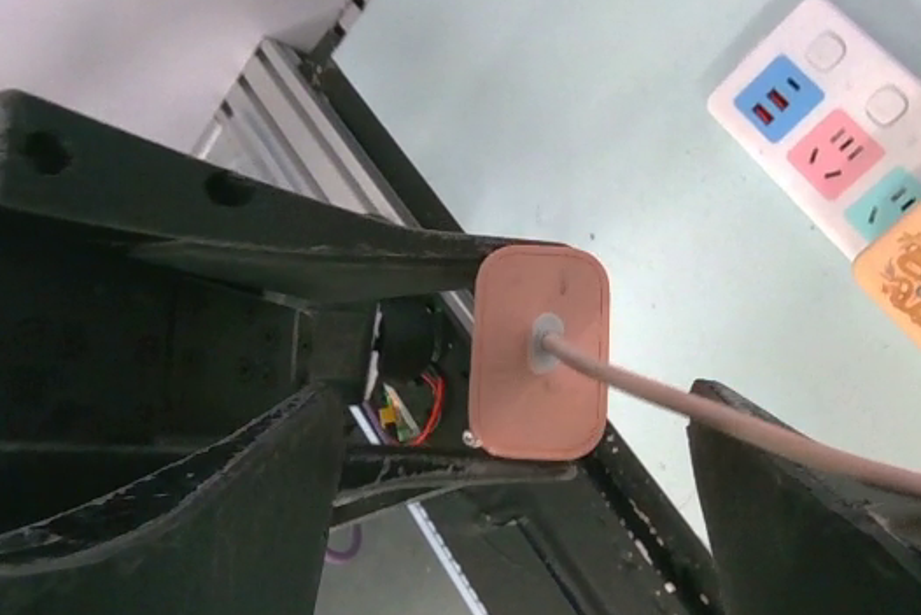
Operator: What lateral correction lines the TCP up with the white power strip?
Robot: Right by 0.160 m.
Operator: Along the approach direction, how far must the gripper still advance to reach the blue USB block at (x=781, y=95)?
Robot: ~0.249 m.
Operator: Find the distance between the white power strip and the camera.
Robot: ~0.369 m.
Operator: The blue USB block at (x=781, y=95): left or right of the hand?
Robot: Right.
